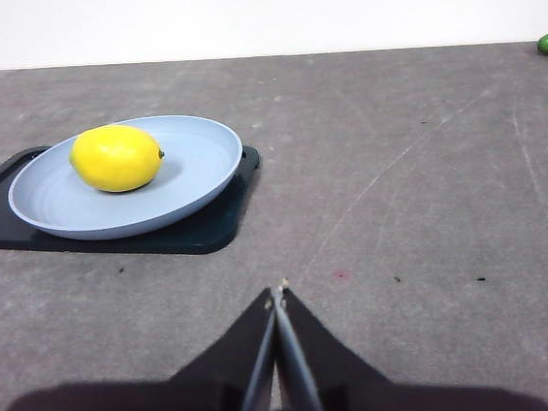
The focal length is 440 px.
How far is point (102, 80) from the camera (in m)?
0.701
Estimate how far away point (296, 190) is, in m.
0.391
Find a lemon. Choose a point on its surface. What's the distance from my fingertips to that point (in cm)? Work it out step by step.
Where the fingertips would meet: pixel (279, 319), depth ≈ 12.3 cm
Lemon: pixel (114, 157), depth ≈ 36.0 cm
Forward = object depth − fingertip depth = 36.0 − 12.3 = 23.7 cm
Right of the fingertips ≈ -13.3 cm
Down from the fingertips ≈ -7.7 cm
Total distance = √(forward² + right² + down²) = √(23.7² + (-13.3)² + (-7.7)²) = 28.2 cm
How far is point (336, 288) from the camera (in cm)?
29.0
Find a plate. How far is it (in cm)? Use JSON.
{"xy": [49, 197], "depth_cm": 38.8}
